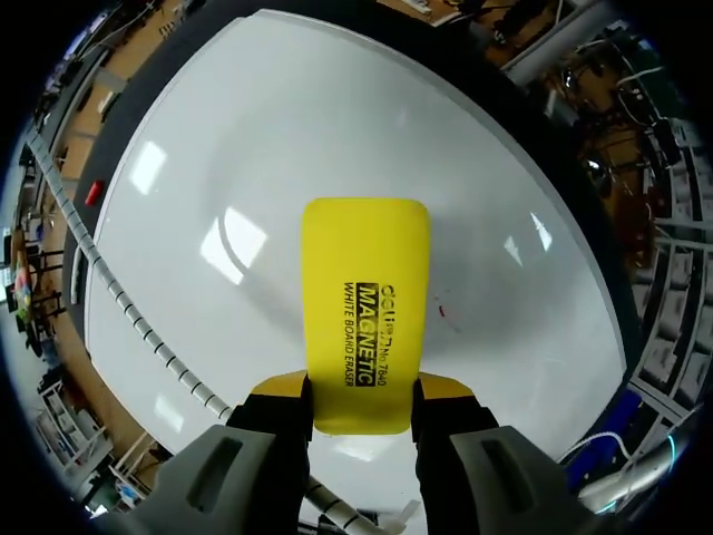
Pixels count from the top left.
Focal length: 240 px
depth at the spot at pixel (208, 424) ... 7.1 inches
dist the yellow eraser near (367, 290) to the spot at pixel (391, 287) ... 0.3 inches
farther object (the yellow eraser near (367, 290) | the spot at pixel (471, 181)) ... the spot at pixel (471, 181)
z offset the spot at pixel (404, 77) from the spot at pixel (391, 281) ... 2.5 inches
